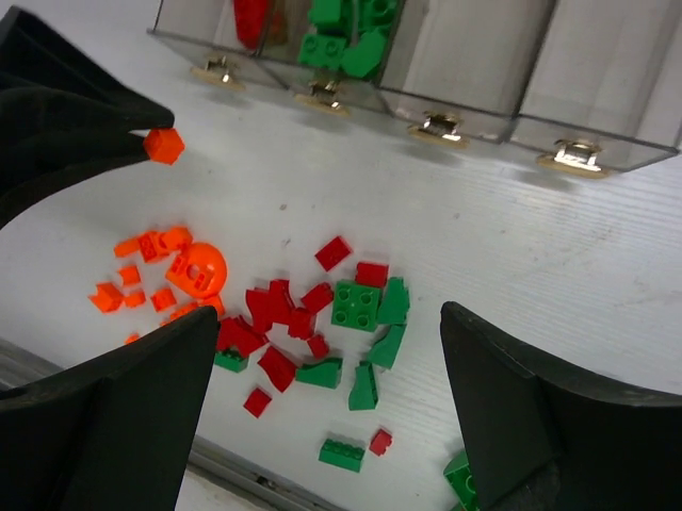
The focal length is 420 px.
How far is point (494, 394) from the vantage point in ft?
0.32

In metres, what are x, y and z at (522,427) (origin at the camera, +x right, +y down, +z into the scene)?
(0.035, 0.033, 0.081)

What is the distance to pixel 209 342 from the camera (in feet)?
0.46

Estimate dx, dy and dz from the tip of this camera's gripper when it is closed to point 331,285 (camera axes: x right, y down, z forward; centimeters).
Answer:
(-0.3, 0.1, 17.0)

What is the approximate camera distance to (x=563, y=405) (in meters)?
0.07

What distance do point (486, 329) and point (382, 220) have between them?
7.86 inches

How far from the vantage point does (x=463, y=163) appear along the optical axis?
0.953 feet

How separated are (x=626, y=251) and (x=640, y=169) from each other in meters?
0.05

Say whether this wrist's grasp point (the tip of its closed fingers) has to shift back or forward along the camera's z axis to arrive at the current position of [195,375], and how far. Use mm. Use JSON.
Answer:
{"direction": "back", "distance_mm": 23}

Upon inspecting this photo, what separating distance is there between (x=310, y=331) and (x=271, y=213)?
9.6 centimetres

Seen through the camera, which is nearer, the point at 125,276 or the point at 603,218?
the point at 603,218

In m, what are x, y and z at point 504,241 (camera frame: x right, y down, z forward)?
(0.110, -0.012, 0.286)

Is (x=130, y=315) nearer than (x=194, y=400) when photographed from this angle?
No

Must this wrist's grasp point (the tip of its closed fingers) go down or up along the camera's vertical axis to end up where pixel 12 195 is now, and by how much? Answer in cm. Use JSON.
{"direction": "up", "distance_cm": 4.6}

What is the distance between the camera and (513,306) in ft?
0.94

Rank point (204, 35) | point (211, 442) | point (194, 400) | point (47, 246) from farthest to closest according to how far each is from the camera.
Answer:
point (47, 246)
point (211, 442)
point (204, 35)
point (194, 400)

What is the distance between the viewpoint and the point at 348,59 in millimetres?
272

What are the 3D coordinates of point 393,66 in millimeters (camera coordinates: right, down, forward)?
(36, -136, 295)

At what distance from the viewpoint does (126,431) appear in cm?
8.6

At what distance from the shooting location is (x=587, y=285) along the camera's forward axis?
0.27m

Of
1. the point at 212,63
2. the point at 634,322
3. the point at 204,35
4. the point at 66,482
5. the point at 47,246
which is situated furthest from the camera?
the point at 47,246

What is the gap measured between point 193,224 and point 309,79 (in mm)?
155

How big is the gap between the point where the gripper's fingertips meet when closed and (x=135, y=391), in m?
0.07

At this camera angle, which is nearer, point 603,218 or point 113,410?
point 113,410

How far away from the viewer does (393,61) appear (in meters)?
0.29

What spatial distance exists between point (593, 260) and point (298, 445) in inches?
9.99

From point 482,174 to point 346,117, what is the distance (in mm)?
105
